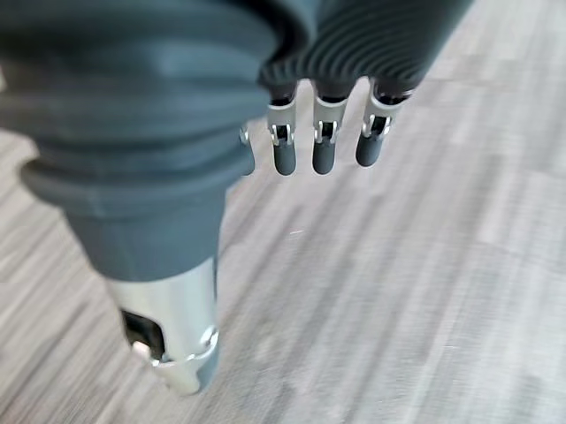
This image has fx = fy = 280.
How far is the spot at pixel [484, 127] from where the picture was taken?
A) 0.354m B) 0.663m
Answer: B) 0.663m
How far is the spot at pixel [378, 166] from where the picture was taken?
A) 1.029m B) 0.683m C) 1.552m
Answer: B) 0.683m
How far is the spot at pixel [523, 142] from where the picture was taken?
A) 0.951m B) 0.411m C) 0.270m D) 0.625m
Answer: D) 0.625m
